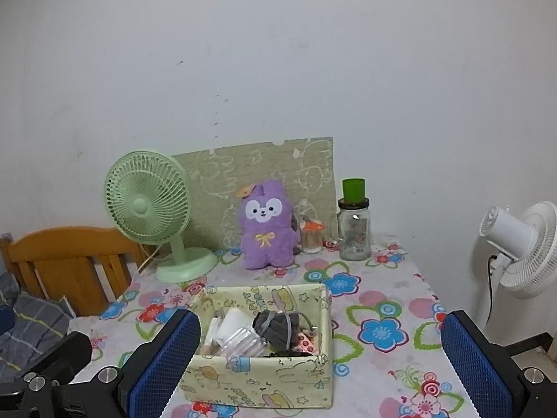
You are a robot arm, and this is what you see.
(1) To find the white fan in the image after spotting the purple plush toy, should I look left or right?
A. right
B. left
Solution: A
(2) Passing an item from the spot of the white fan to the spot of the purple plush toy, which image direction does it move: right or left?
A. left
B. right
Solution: A
